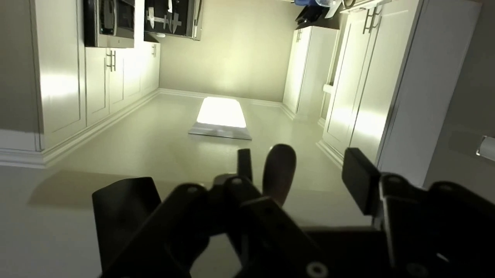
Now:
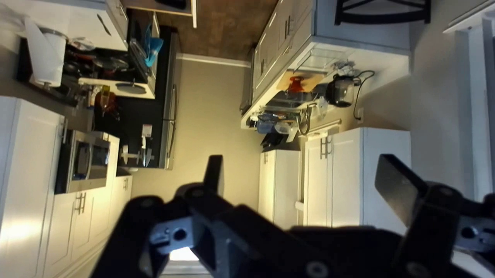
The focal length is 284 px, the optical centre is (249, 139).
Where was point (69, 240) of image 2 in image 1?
[105, 94]
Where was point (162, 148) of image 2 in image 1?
[189, 13]
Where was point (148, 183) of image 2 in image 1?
[177, 53]
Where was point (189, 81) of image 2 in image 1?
out of view
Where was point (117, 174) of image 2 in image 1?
[145, 38]
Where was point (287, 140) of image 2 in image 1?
[327, 16]
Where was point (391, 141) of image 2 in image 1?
[455, 13]
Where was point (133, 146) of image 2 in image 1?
[159, 9]
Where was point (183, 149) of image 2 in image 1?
[211, 19]
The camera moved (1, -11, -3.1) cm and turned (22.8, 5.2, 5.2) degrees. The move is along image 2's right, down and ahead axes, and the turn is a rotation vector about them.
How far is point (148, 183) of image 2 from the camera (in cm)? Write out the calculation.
In image 1: (177, 53)
Lens distortion: small
Corrected for the turn = (177, 53) rotated by (-22.8, -5.2, -5.2) degrees = (149, 176)
Disparity in y = 176 - 183 = -7 px, too small to triangulate
Depth by eye ≈ 402.9 cm
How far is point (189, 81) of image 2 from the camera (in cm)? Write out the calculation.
In image 1: out of view, so can't triangulate
Depth by eye ≈ 428.7 cm
